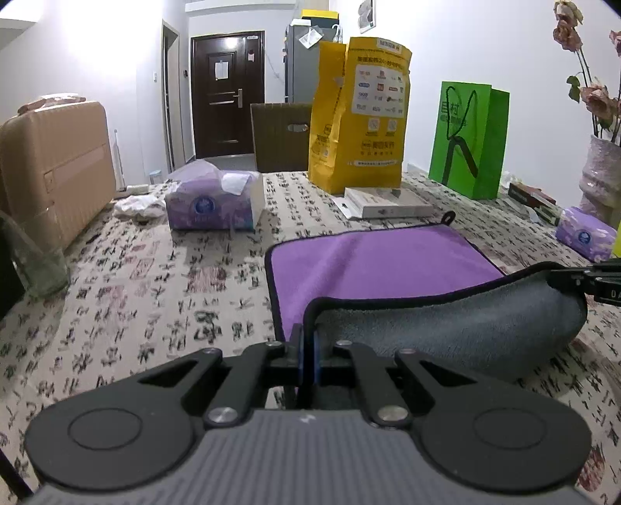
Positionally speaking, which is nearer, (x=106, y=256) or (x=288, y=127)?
(x=106, y=256)

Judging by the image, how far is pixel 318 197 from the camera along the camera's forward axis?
0.54 metres

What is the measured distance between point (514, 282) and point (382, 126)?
381 mm

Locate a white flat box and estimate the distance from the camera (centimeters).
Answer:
(388,206), 44.9 centimeters

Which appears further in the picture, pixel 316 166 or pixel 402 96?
pixel 316 166

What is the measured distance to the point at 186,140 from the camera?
395.9cm

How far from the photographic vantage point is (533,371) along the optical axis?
7.30 inches

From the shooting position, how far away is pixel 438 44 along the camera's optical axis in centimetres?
105.7

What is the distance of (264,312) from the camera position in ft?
0.88

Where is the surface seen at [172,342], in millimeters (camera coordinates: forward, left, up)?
(226, 119, -73)

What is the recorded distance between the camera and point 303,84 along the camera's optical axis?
2688 millimetres

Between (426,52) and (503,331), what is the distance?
1.62 metres

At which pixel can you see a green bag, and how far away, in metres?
[470,136], 0.545 metres

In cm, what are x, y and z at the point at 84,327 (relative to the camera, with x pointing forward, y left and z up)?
(22.6, 23.1, -7.1)

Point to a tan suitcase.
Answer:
(50, 167)

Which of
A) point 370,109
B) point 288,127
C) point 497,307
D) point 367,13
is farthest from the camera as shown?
point 367,13

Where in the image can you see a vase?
(599,175)

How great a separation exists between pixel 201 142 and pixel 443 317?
15.860 ft

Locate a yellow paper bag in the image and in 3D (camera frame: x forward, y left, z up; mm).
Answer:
(361,116), at (468, -94, 254)

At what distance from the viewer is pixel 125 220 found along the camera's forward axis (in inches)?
17.87

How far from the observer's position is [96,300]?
264 millimetres

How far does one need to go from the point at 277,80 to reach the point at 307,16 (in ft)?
5.38

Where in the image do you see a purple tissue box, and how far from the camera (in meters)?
[213, 202], 0.385 meters
